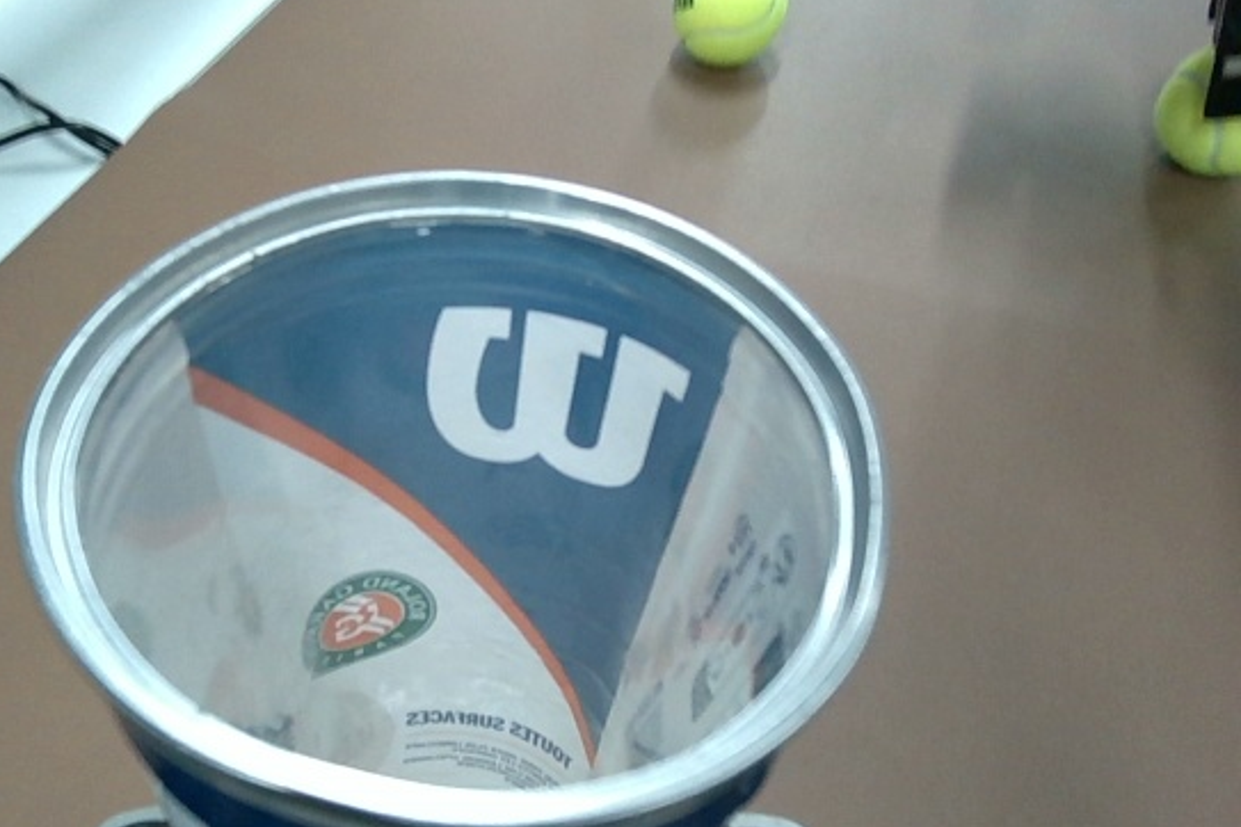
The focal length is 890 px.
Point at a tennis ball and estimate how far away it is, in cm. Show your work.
Position in the image: (730, 3)
Edge pixels: (675, 1), (787, 1)
Size in the image = 787 - 675 = 112 px
Physical size: about 6.3 cm
Distance = focal length * physical size / size in the image = 890 * 6.3 / 112 = 50.1 cm
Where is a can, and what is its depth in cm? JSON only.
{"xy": [451, 499], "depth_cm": 16.0}
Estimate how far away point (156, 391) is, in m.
0.12
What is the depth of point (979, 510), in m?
0.34
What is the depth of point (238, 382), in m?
0.13
